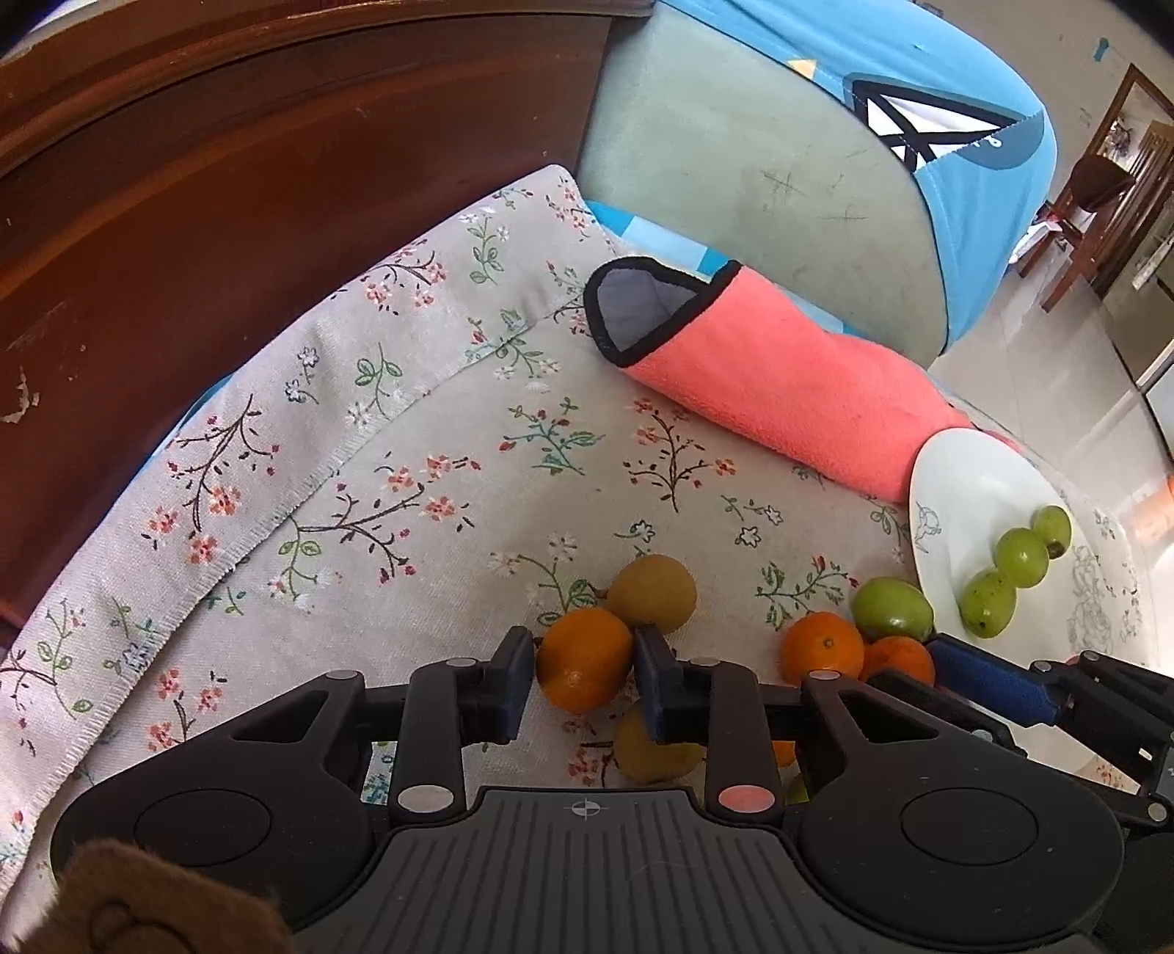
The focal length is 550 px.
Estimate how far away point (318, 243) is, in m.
0.185
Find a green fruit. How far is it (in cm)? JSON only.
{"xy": [886, 607], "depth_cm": 19.1}
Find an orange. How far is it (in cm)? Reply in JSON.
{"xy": [585, 654], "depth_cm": 13.9}
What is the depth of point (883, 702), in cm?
8.1
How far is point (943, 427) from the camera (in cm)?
27.0
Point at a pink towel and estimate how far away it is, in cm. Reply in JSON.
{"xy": [727, 346], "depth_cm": 23.8}
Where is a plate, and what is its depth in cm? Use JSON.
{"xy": [972, 488], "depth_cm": 25.8}
